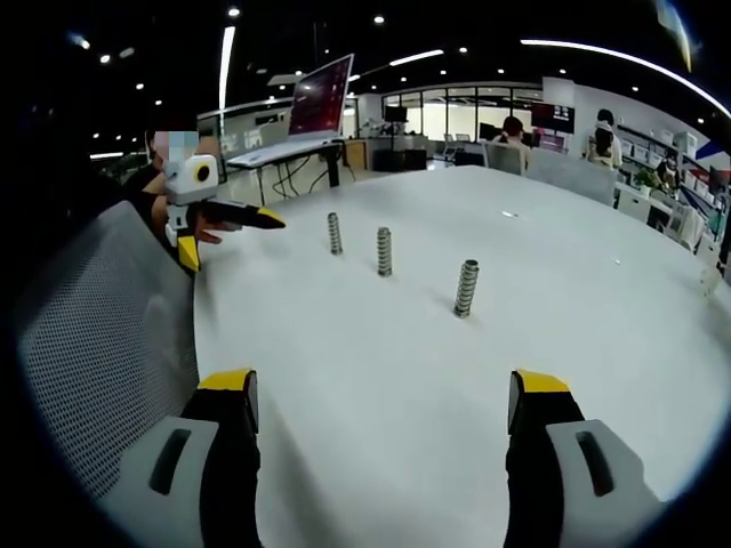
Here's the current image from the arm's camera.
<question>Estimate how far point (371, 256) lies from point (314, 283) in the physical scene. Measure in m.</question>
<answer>Around 0.092 m.</answer>
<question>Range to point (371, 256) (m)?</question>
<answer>It's 0.335 m away.</answer>
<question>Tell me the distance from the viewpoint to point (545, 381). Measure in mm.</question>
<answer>Point (545, 381) sits about 66 mm away.</answer>
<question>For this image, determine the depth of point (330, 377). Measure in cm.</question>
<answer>Its depth is about 17.4 cm.</answer>
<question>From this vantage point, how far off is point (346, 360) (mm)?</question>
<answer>The camera is 188 mm from point (346, 360).</answer>
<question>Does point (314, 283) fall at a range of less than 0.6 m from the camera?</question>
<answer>yes</answer>
